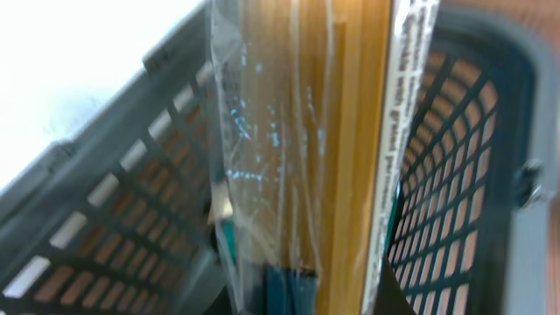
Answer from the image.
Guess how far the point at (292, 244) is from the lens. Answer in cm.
Its depth is about 6cm.
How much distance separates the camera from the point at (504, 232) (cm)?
16cm from the camera.
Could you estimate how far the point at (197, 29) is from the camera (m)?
Somewhere near 0.27m.
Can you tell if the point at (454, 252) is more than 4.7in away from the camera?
yes
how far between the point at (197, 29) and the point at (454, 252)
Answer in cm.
It comes to 29cm.
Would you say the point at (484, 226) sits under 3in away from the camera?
no
